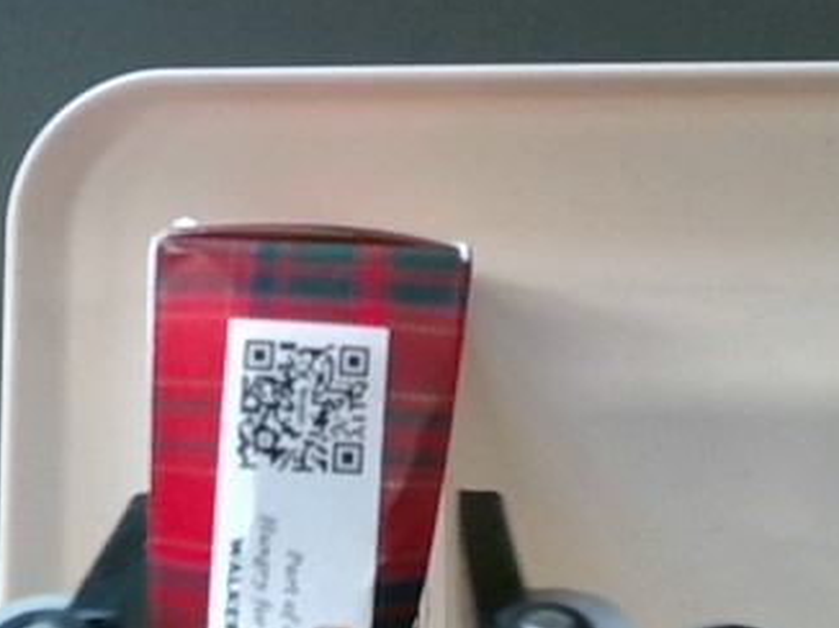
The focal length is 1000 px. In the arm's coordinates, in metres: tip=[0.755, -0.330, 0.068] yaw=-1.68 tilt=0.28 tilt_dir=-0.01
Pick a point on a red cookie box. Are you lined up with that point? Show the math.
Red cookie box: at (304, 492)
Where the gripper would land: (306, 528)
Offset right in the picture ≈ 0.005 m
Offset up in the picture ≈ 0.014 m
Picture right, in the arm's axes = (cos(yaw), sin(yaw)) = (cos(-1.68), sin(-1.68)) = (-0.109, -0.994)
Picture up, in the arm's axes = (-sin(yaw), cos(yaw)) = (0.994, -0.109)
Move = offset right · picture right + offset up · picture up = 0.005 · (-0.109, -0.994) + 0.014 · (0.994, -0.109) = (0.013, -0.006) m
Goal = tip + move = (0.755, -0.330) + (0.013, -0.006) = (0.768, -0.336) m
Distance to move = √(0.013² + (-0.006)²) = 0.014 m
Lined up (within 0.02 m)? 0.014 < 0.02, so yes
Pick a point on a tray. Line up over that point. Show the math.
Tray: at (786, 348)
Where the gripper would land: (306, 528)
Offset right in the picture ≈ 0.101 m
Offset up in the picture ≈ 0.027 m
Picture right, in the arm's axes = (cos(yaw), sin(yaw)) = (cos(-1.68), sin(-1.68)) = (-0.109, -0.994)
Picture up, in the arm's axes = (-sin(yaw), cos(yaw)) = (0.994, -0.109)
Move = offset right · picture right + offset up · picture up = 0.101 · (-0.109, -0.994) + 0.027 · (0.994, -0.109) = (0.016, -0.103) m
Goal = tip + move = (0.755, -0.330) + (0.016, -0.103) = (0.771, -0.433) m
Distance to move = √(0.016² + (-0.103)²) = 0.104 m
Lined up before moving (within 0.02 m)? 0.104 ≥ 0.02, so no
